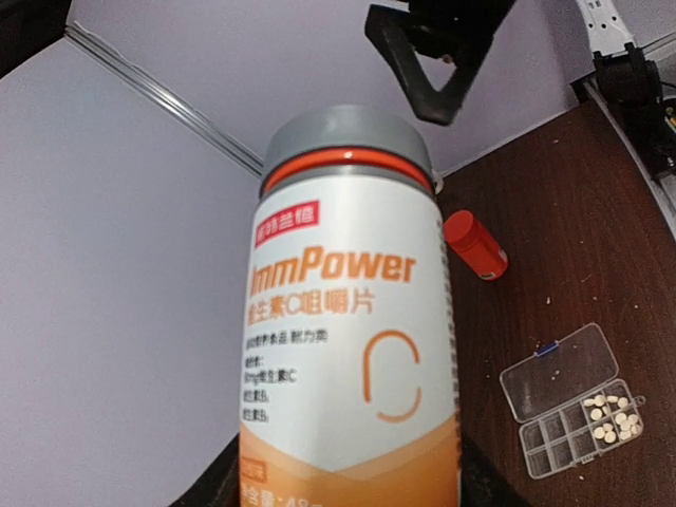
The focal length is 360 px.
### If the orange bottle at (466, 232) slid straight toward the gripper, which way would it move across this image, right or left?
left

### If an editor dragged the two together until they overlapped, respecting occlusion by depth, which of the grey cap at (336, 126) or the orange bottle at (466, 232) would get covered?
the orange bottle

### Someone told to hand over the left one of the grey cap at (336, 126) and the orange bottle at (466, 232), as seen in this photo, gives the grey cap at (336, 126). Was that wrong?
no

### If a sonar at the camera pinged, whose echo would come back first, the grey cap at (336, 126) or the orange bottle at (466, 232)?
the grey cap

